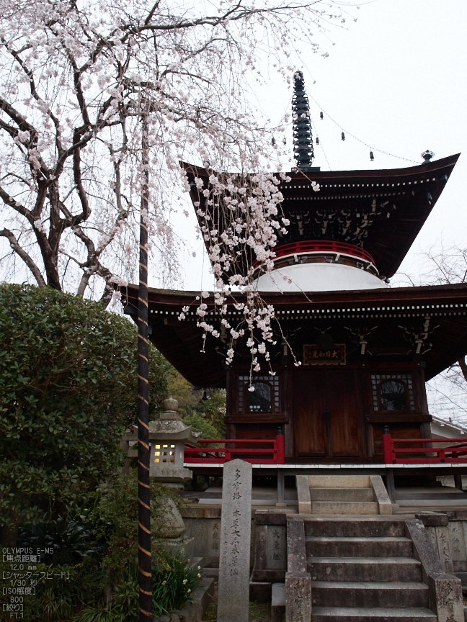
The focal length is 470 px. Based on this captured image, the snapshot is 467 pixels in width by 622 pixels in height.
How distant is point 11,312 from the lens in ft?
17.4

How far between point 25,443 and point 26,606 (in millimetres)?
1689

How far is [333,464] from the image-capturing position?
865 cm

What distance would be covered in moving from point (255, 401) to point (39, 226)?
6.09 m

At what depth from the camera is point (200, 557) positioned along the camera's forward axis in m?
7.43

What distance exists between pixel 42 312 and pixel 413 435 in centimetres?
792

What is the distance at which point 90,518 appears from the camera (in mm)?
6918

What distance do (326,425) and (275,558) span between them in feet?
12.6

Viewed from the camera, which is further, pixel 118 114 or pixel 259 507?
pixel 259 507

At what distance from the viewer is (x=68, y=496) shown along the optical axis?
5.16 metres

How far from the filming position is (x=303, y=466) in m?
8.48

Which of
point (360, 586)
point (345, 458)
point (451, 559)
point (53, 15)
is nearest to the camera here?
point (53, 15)

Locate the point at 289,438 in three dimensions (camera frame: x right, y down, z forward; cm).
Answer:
(118, 271, 998)

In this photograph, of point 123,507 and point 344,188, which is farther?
point 344,188

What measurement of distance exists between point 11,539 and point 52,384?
6.81 ft

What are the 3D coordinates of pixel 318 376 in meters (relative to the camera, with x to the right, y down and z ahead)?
(1.89, 1.46, 10.45)

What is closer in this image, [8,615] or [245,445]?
[8,615]

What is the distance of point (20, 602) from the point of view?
498 centimetres

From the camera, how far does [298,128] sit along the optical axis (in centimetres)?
1697

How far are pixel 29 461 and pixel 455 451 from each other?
7.44 metres

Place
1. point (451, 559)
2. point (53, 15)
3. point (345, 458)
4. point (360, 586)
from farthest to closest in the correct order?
1. point (345, 458)
2. point (451, 559)
3. point (360, 586)
4. point (53, 15)

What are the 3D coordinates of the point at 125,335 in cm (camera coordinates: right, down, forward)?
(-139, 32, 604)

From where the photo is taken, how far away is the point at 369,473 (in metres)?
9.08
